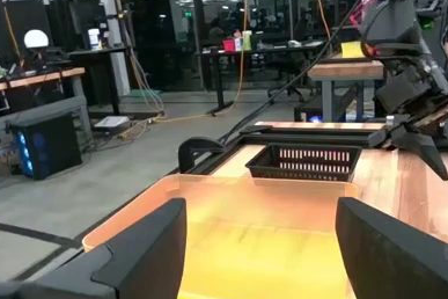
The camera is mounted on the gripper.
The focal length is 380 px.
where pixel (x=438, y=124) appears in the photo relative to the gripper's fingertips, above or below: Above.
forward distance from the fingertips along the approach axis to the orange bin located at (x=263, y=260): 257 mm.
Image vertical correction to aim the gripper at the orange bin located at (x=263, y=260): Down.
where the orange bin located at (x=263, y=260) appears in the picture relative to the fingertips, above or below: Below.
